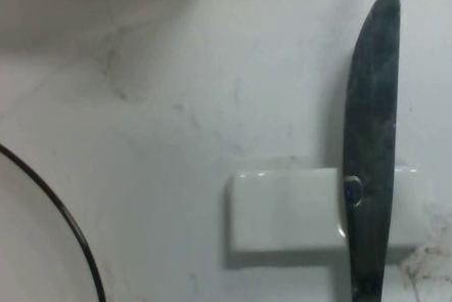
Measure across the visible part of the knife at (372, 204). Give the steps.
Physical size ≈ 1.8 cm
Opposite edges: (341, 203), (392, 205)
Size in pixels = √((392 - 341)² + (205 - 203)²) = 51 px
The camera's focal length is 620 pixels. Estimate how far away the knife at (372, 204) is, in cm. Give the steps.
Depth = focal length · physical size / size in pixels = 620 · 1.8 / 51 = 21.9 cm
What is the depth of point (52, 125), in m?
0.239
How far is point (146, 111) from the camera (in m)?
0.240
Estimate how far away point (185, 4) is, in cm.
24.4
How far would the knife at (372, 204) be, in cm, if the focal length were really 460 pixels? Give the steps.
Depth = focal length · physical size / size in pixels = 460 · 1.8 / 51 = 16.2 cm
